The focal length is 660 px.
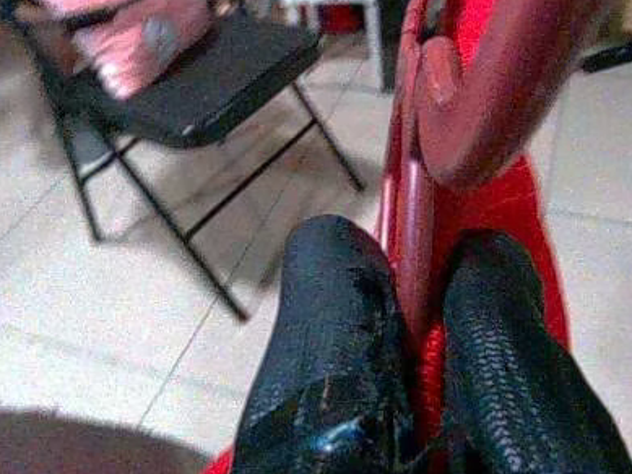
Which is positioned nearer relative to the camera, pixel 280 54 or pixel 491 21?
pixel 491 21

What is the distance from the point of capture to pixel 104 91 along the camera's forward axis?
3.706 feet

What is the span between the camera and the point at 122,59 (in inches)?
43.06

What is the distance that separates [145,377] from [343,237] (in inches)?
43.06

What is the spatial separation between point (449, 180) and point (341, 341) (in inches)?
0.77

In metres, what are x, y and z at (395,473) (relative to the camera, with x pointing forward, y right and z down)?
(0.060, 0.007, 0.021)

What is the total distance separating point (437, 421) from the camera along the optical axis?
0.067 m

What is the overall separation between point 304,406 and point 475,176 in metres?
0.026

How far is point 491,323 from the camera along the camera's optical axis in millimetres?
68

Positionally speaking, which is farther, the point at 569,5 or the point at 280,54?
the point at 280,54

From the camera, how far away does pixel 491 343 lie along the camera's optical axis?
6.6 centimetres

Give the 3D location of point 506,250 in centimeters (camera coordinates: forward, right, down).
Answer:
(8.0, 2.4, 0.2)

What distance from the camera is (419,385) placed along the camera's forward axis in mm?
70

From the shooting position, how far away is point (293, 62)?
1.114m

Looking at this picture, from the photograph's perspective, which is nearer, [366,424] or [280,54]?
[366,424]

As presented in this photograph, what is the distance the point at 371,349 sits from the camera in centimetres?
6.6

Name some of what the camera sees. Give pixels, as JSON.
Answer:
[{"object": "folding chair", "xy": [187, 81]}]
